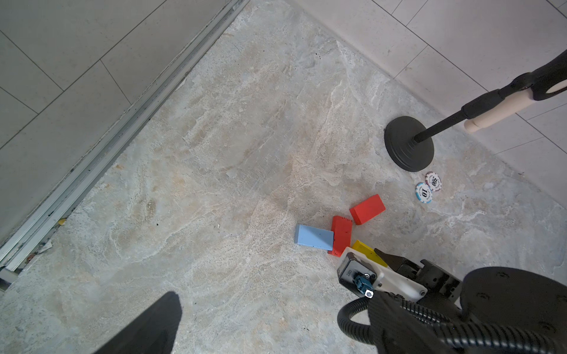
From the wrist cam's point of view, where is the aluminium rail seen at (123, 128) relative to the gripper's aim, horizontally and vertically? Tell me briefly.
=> Move 235 mm to the left and 24 mm up.
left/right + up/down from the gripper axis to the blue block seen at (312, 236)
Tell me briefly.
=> It's 57 mm to the right and 114 mm down.
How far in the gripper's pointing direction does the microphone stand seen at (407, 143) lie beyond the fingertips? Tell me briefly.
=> Something like 322 mm.
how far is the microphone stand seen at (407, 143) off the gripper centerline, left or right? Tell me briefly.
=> It comes to 264 mm to the right.
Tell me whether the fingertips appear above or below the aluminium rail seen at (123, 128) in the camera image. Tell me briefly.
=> The fingertips appear below the aluminium rail seen at (123, 128) in the camera image.
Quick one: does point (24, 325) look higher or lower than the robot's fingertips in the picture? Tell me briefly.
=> Point (24, 325) is lower in the picture.
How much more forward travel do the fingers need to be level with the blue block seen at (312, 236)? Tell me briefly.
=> Approximately 174 mm.
